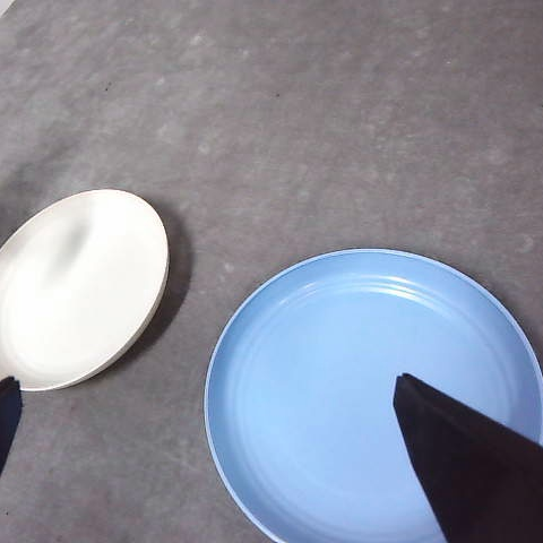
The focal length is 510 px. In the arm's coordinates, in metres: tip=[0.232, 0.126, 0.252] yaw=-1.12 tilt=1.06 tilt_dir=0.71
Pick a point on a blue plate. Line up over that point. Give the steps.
Blue plate: pixel (376, 389)
Spot straight below the gripper: (371, 541)
Offset right in the image ≈ 0.019 m
Offset up in the image ≈ 0.085 m
Image right, in the arm's axes = (cos(yaw), sin(yaw)) = (cos(-1.12), sin(-1.12)) = (0.436, -0.900)
Image up, in the arm's axes = (-sin(yaw), cos(yaw)) = (0.900, 0.436)
Move = offset right × image right + offset up × image up = 0.019 × (0.436, -0.900) + 0.085 × (0.900, 0.436) = (0.085, 0.020) m
Goal = tip + move = (0.232, 0.126) + (0.085, 0.020) = (0.317, 0.146) m
Distance to move = √(0.085² + 0.020²) = 0.087 m
Lined up already (within 0.02 m)? 0.087 ≥ 0.02, so no
